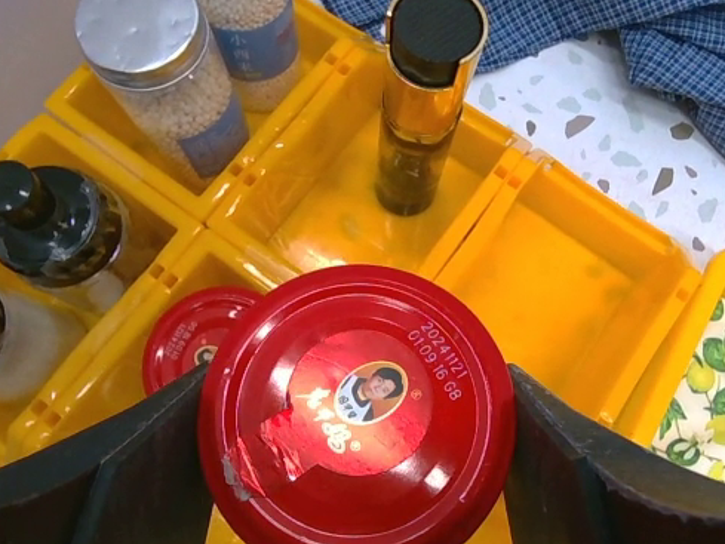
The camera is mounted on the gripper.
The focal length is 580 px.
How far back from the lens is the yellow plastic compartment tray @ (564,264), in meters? I'd estimate 0.392 m.
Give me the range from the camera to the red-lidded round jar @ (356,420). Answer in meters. That's 0.112 m.
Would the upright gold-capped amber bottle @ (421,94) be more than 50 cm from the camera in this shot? nope
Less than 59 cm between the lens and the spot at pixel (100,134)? yep
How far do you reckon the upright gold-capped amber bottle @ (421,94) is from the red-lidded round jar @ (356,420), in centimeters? Straight line: 18.4 cm.
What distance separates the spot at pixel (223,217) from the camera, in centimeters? About 32.1 cm.
